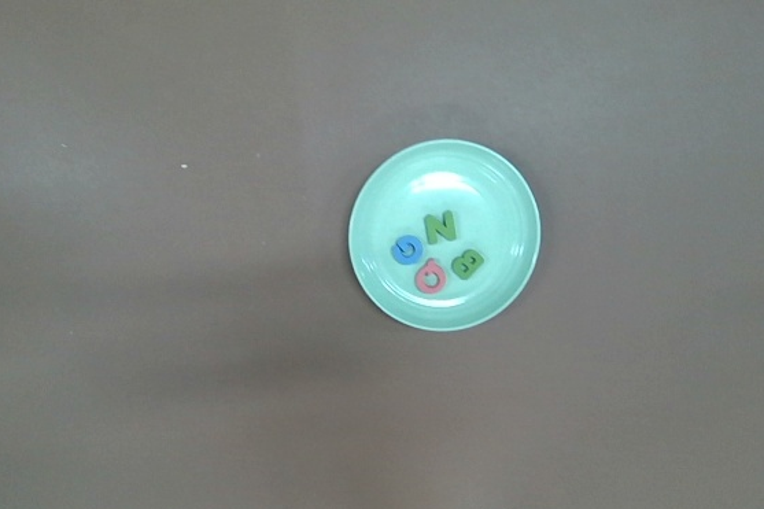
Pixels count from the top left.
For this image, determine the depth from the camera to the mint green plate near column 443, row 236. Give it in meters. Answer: ~0.574 meters
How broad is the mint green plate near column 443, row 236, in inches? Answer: ~7.8 inches
